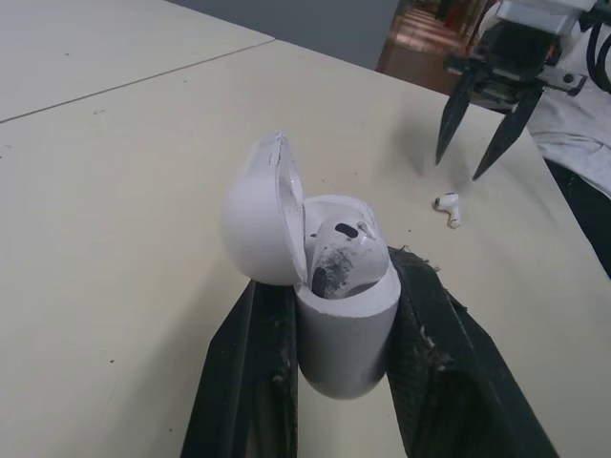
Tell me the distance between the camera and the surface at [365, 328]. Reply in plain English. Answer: From the look of it, the surface at [365, 328] is 0.065 m from the camera.
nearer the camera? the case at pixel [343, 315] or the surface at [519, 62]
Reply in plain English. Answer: Between the case at pixel [343, 315] and the surface at [519, 62], the one more in the foreground is the case at pixel [343, 315].
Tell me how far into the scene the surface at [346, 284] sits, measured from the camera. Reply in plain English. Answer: The depth of the surface at [346, 284] is 0.066 m.
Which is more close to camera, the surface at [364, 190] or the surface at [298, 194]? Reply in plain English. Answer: Out of the surface at [364, 190] and the surface at [298, 194], closest to the camera is the surface at [298, 194].
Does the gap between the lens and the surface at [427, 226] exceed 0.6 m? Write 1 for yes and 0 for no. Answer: 0
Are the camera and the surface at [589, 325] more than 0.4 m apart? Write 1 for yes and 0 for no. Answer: 0
